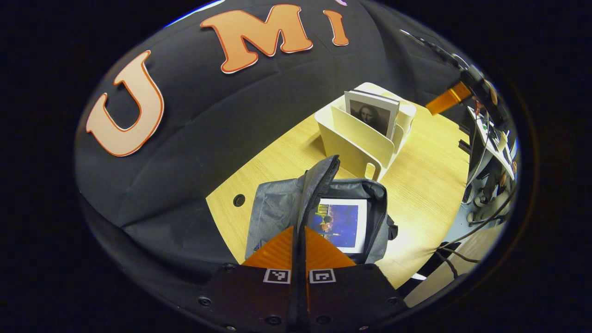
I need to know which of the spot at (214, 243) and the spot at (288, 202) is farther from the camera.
the spot at (214, 243)
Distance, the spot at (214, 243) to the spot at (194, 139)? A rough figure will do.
0.52 metres
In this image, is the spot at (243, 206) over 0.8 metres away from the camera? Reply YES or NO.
NO
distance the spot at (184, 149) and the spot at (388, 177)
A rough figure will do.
0.67 metres
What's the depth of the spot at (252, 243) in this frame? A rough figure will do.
0.38 metres
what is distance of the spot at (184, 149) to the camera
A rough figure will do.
0.37 metres
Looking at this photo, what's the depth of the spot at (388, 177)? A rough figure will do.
0.41 metres
